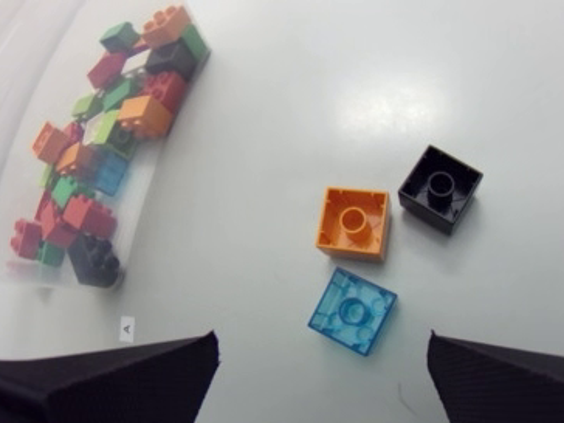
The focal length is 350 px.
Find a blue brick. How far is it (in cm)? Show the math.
Position in the image: (352, 310)
Endpoints: (336, 343), (367, 281)
Size in the image = sqrt((367 - 336)^2 + (343 - 281)^2) = 69 px
Actual size: about 3.3 cm
Depth = focal length * actual size / size in the image = 350 * 3.3 / 69 = 16.7 cm
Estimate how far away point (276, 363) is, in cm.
18.5
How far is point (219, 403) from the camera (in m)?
0.188
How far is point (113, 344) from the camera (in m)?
0.219
